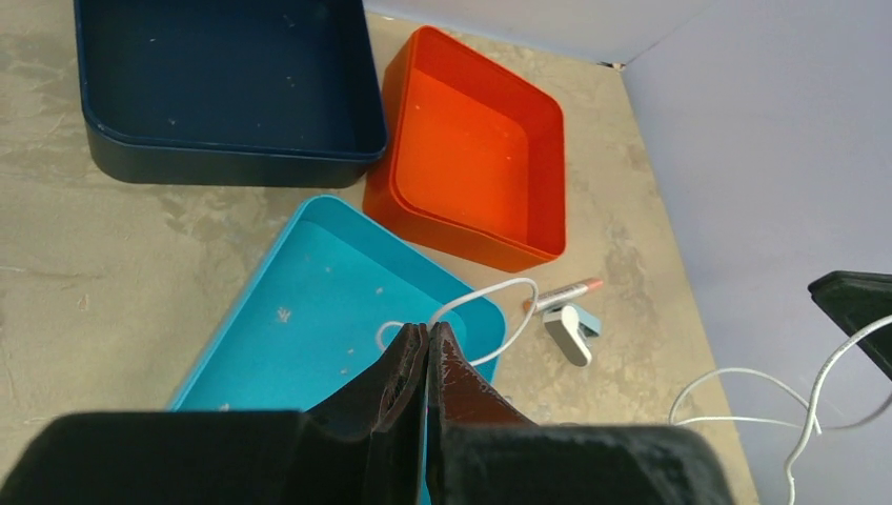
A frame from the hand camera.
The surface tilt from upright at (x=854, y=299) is 13°.
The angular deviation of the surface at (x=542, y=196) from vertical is 4°.
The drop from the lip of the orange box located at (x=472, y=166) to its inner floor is 2.2 inches.
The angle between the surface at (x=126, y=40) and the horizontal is 5°.
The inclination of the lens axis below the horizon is 53°.
